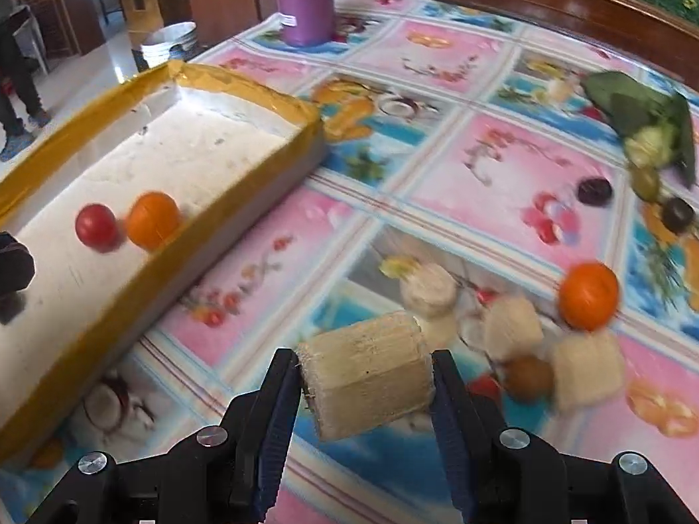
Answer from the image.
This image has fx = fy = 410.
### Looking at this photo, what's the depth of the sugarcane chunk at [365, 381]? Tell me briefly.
Estimated at 101 mm.

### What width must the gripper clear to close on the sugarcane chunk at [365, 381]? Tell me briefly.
Somewhere near 34 mm.

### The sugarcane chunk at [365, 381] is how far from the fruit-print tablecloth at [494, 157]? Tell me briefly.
roughly 224 mm

